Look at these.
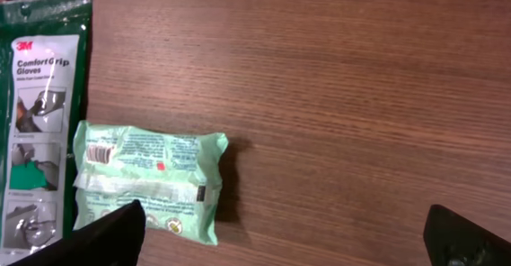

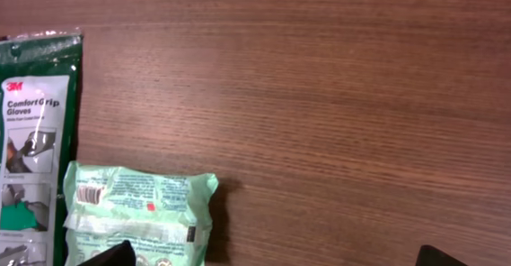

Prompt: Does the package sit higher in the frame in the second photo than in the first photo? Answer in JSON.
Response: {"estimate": "no"}

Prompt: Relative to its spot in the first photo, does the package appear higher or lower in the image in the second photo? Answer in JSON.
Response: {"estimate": "lower"}

